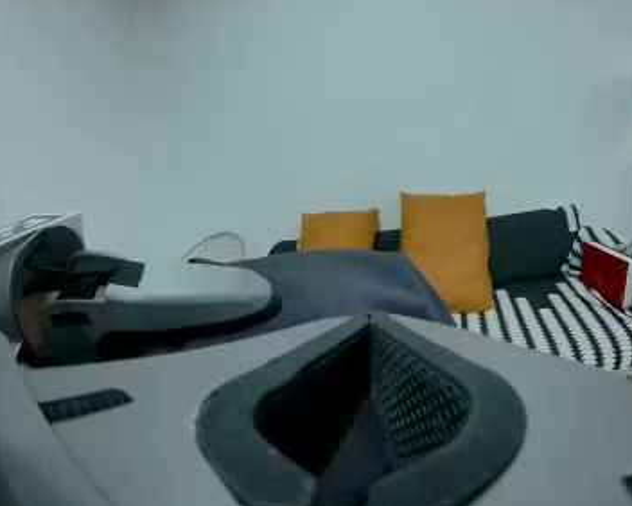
Tell me how far into the scene the seat seen at column 566, row 320 sits, measured from the camera. Measure in centimetres. Answer in a sentence.
Answer:
The depth of the seat seen at column 566, row 320 is 69.6 centimetres.
Looking at this photo, what's the depth of the spot at column 570, row 264? Measure in centimetres. Answer in a sentence.
Answer:
The z-distance from the camera to the spot at column 570, row 264 is 93.4 centimetres.
What is the depth value of the spot at column 451, row 142? Measure in centimetres. Answer in a sentence.
Answer:
Measured from the camera, the spot at column 451, row 142 is 106.2 centimetres away.
Between the spot at column 544, row 146 and the spot at column 157, row 313, what's closest to the camera? Answer in a sentence.
Answer:
Depth-wise, of the spot at column 544, row 146 and the spot at column 157, row 313, the nearer is the spot at column 157, row 313.
the depth at the spot at column 571, row 340? Measure in centimetres. Answer in a sentence.
Answer:
The distance from the camera to the spot at column 571, row 340 is 61.7 centimetres.
distance camera the spot at column 510, row 234
Measure in centimetres. Answer in a sentence.
Answer:
The depth of the spot at column 510, row 234 is 103.5 centimetres.
